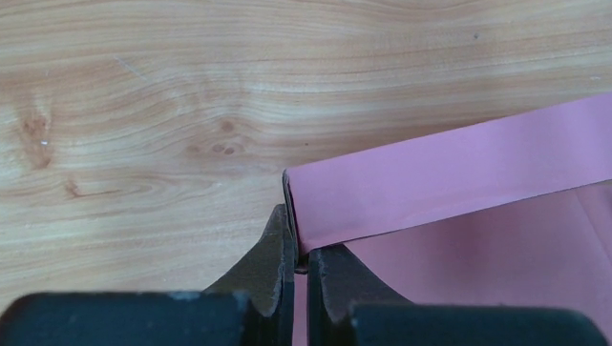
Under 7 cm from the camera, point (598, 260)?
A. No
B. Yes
A.

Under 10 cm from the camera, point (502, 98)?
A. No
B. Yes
A.

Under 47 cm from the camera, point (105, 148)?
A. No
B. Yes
B.

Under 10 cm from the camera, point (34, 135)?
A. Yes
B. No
B.

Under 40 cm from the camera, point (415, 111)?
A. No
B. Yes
B.

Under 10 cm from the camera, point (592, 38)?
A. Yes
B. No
B.

